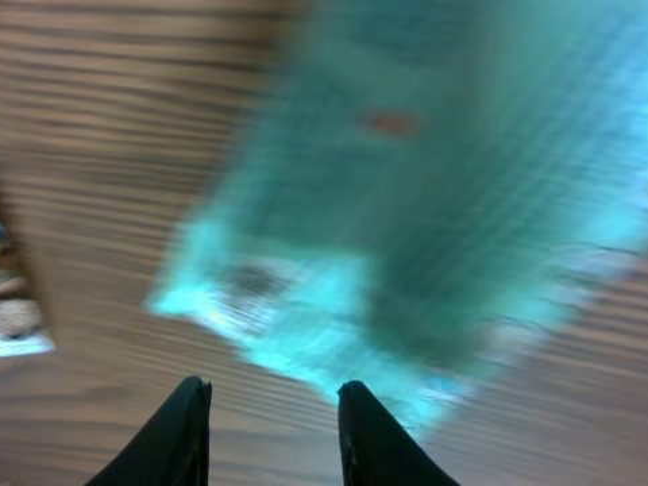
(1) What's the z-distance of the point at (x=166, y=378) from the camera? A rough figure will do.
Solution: It's about 6 inches away.
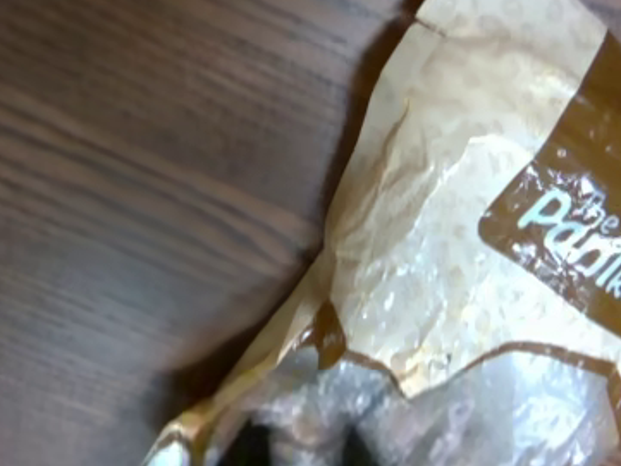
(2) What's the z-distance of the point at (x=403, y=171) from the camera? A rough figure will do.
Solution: It's about 6 inches away.
